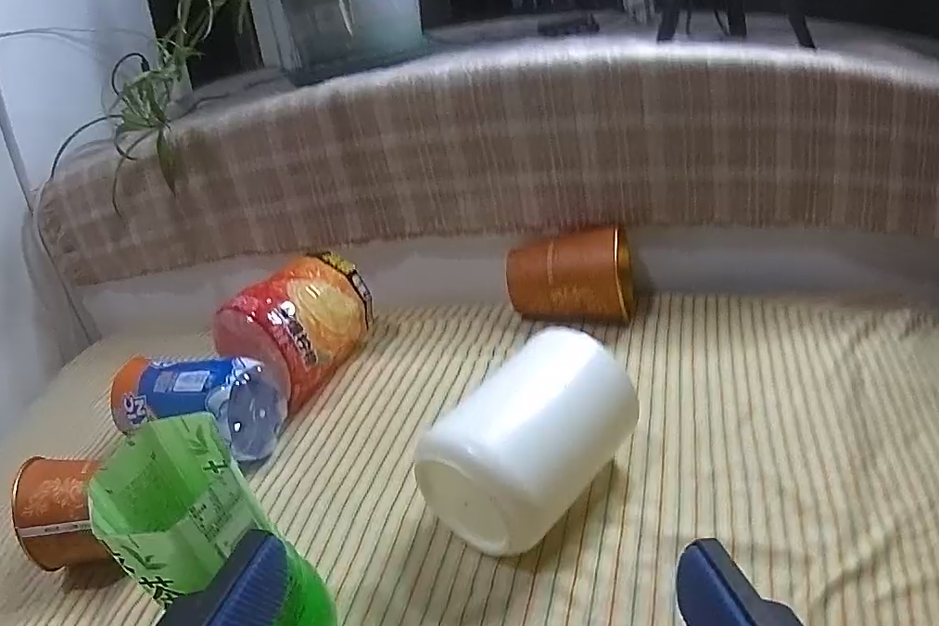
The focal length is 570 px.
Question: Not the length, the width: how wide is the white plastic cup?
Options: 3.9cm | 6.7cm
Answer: 6.7cm

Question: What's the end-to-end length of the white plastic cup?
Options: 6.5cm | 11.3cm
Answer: 11.3cm

